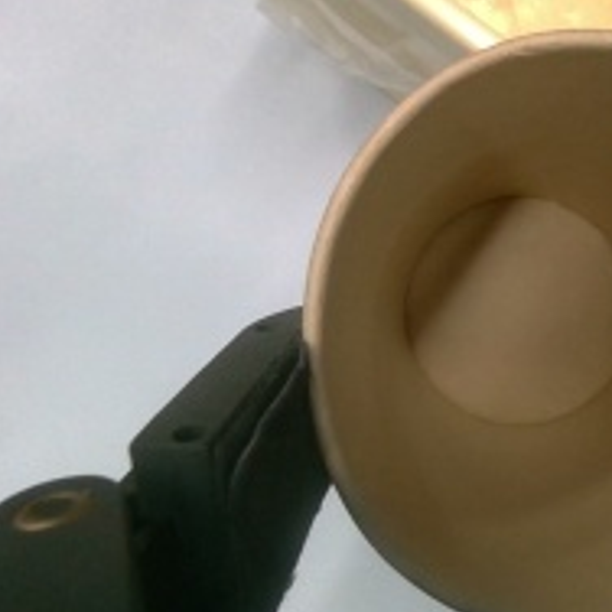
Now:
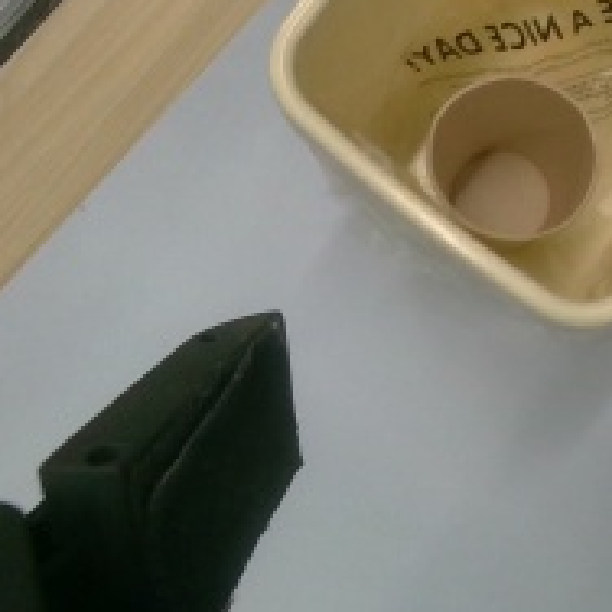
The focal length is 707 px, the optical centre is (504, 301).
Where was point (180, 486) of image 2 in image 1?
on the gripper
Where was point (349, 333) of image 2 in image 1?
[268, 173]
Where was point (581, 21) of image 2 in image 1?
out of view
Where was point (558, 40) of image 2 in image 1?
out of view
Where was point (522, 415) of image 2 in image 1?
hidden
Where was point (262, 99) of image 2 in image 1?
out of view
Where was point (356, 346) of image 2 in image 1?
[275, 189]
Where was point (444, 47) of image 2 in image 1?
out of view
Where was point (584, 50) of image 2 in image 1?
out of view
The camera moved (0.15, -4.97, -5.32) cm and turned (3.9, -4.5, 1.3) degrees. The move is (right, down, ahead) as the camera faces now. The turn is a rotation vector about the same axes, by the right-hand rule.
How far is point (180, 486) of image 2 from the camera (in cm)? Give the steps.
Same point in image 1: it moves with the camera, so can't triangulate
Estimated depth ~ 6.8 cm
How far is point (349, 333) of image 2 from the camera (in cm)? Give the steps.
Same point in image 1: (268, 173)
Lens distortion: small
Corrected for the turn = (268, 173) rotated by (-3.9, 4.5, -1.3) degrees = (328, 229)
Disparity in y = 229 - 333 = -104 px
Pixels from centre = 229 - 301 = -72 px
Depth = (focal length * move down - pixels from centre * move ahead) / disparity = (707 * (-4.97) - (-72) * (-5.32)) / (-104) = (-3513.79 - 383.04) / (-104) = -3896.83 / (-104) = 37.5 cm
